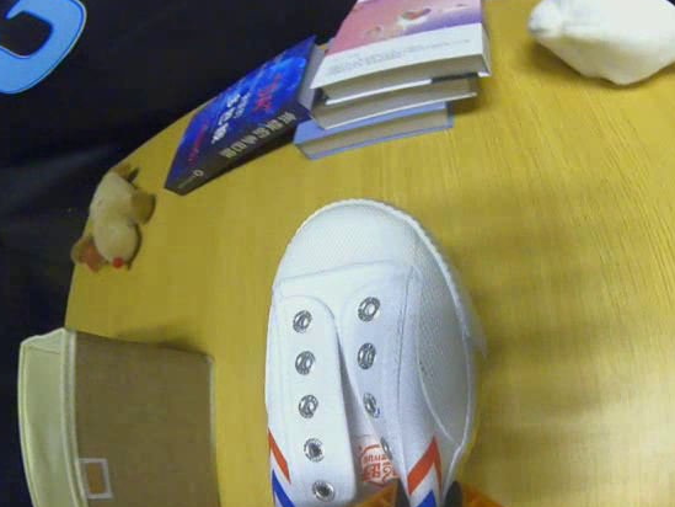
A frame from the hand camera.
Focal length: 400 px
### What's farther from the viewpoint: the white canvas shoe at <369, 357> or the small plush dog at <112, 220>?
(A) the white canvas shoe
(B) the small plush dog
B

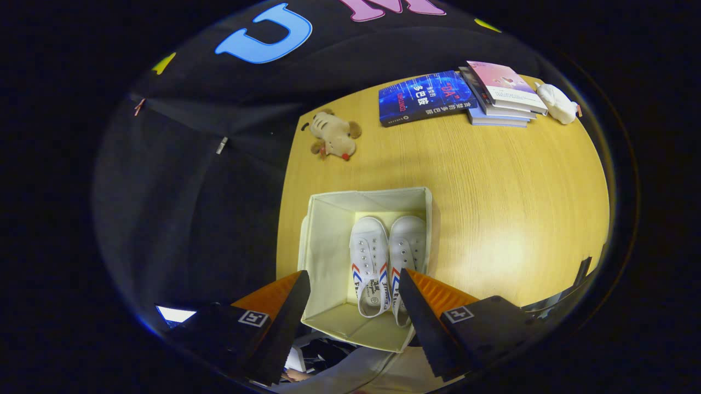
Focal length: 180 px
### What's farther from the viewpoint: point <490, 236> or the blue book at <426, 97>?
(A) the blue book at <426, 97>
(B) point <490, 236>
A

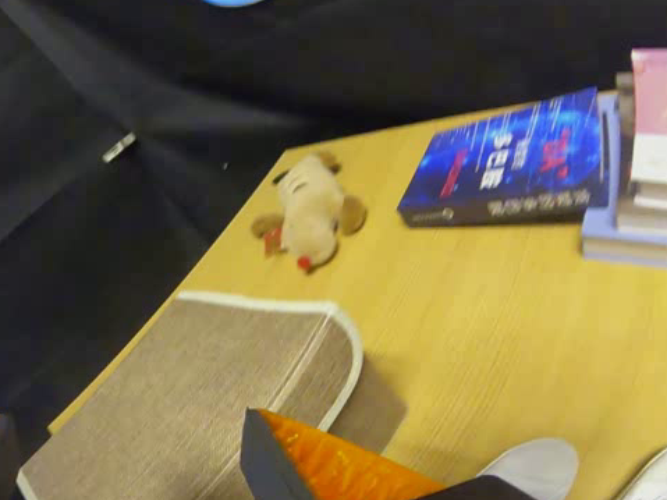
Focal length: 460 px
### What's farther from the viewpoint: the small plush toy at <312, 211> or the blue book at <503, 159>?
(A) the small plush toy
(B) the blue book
A

